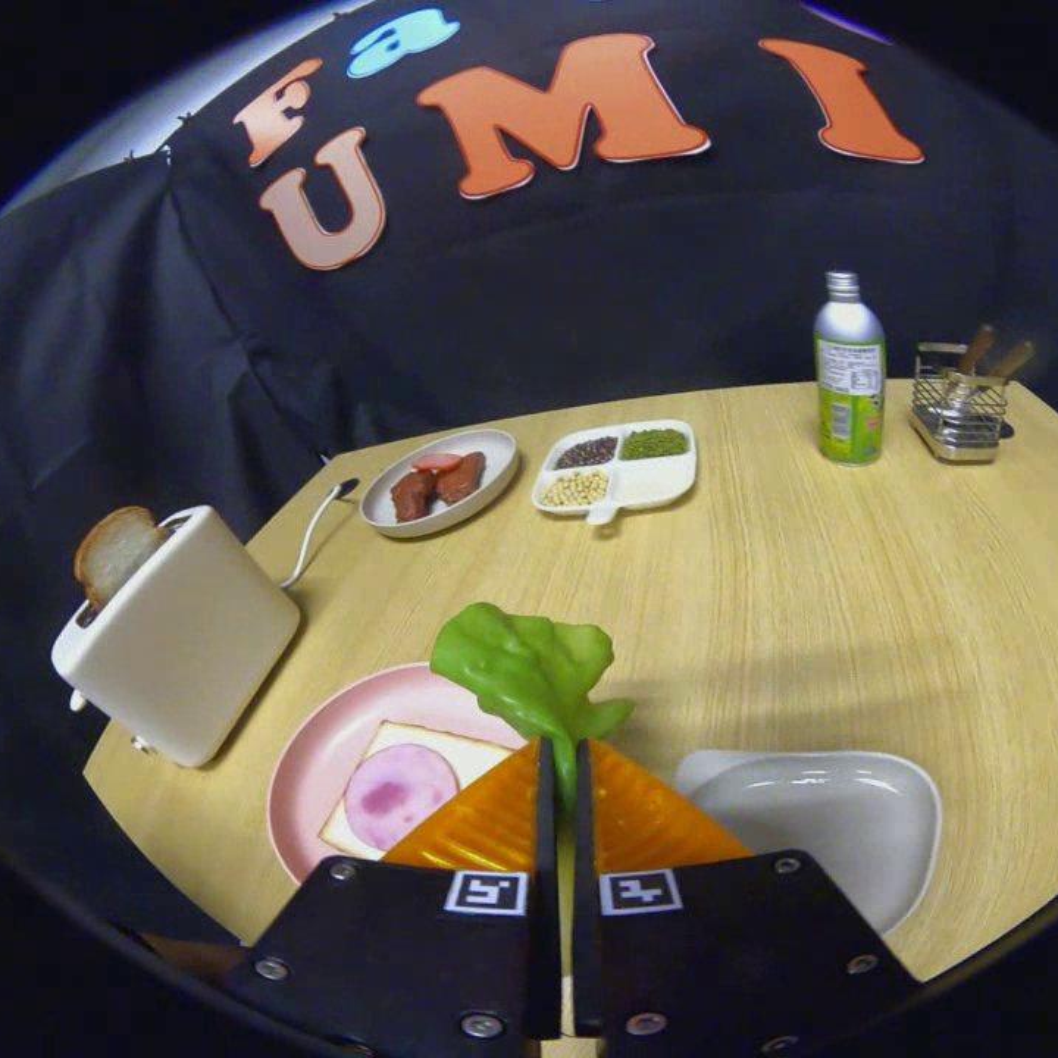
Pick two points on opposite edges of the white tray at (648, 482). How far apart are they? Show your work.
Actual size: about 16.3 cm
Opposite edges: (532, 489), (696, 456)
Size in the image = sqrt((696 - 532)^2 + (489 - 456)^2) = 167 px
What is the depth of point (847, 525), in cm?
32.3
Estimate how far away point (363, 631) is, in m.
0.40
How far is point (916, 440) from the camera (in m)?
0.37
